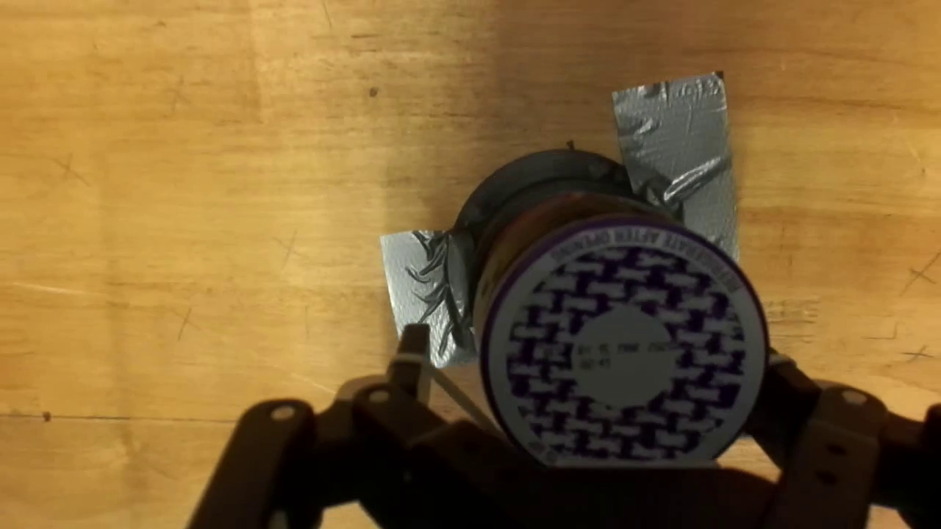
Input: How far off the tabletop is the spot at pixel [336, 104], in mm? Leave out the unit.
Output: 0
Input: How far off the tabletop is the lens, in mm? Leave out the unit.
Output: 252
